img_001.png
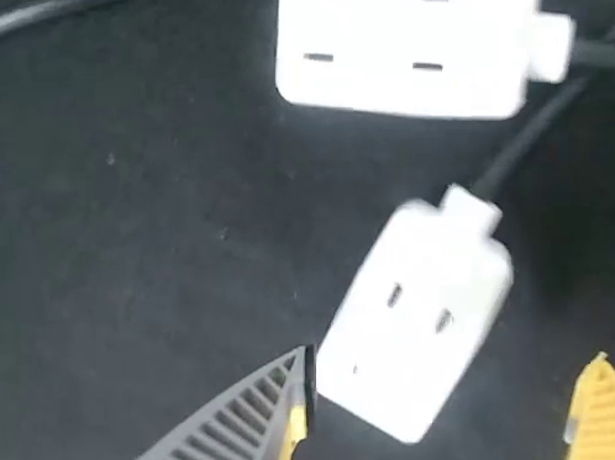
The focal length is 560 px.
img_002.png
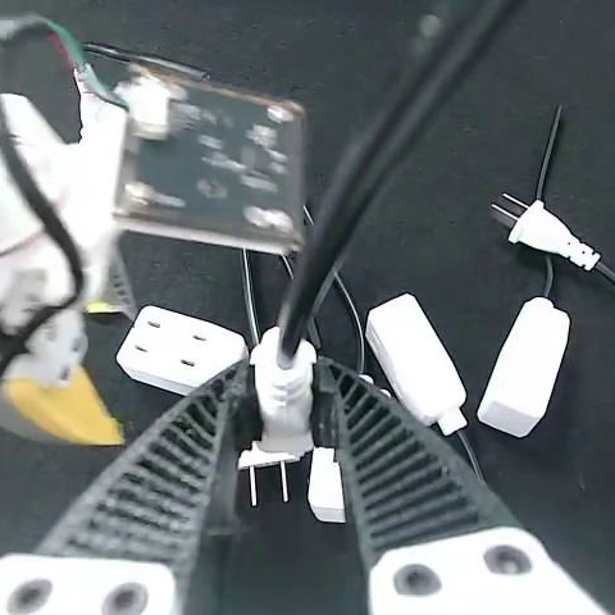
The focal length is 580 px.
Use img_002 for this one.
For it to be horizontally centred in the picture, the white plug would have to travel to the left.
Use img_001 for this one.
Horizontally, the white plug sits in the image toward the right.
